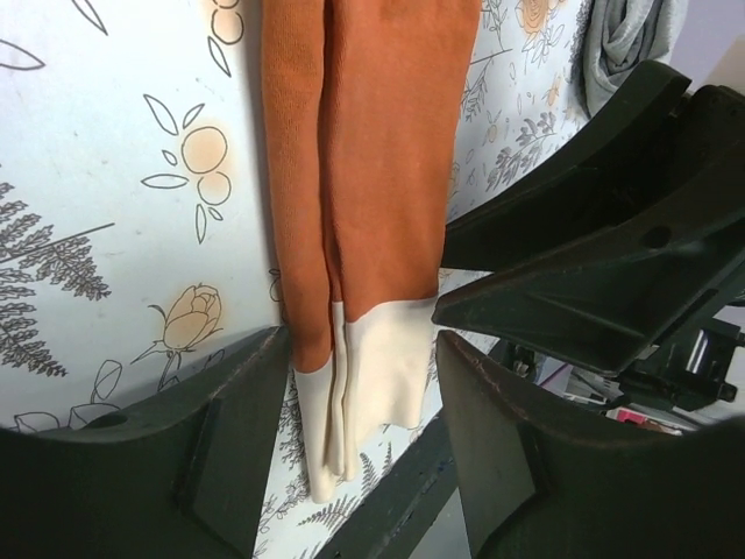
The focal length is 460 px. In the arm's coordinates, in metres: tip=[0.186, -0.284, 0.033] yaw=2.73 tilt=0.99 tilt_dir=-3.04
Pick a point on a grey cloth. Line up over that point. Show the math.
Grey cloth: pixel (630, 32)
Spot straight below the gripper: (331, 327)
Offset right in the picture ≈ 0.268 m
Offset up in the picture ≈ 0.101 m
Picture right, in the arm's axes = (cos(yaw), sin(yaw)) = (cos(2.73), sin(2.73)) = (-0.916, 0.400)
Picture up, in the arm's axes = (-sin(yaw), cos(yaw)) = (-0.400, -0.916)
Move = offset right · picture right + offset up · picture up = 0.268 · (-0.916, 0.400) + 0.101 · (-0.400, -0.916) = (-0.286, 0.015) m
Target = tip + move = (0.186, -0.284) + (-0.286, 0.015) = (-0.100, -0.269) m
Distance to move = √((-0.286)² + 0.015²) = 0.286 m
Already lined up (within 0.02 m)? 0.286 ≥ 0.02, so no
